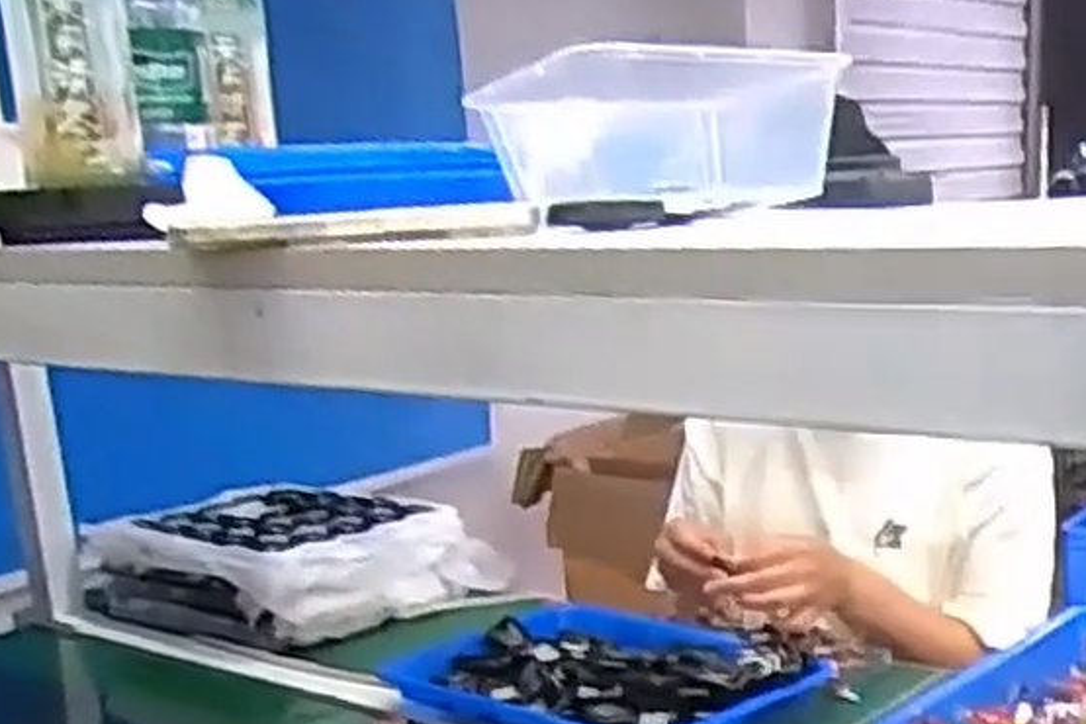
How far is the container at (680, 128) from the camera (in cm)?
67.7
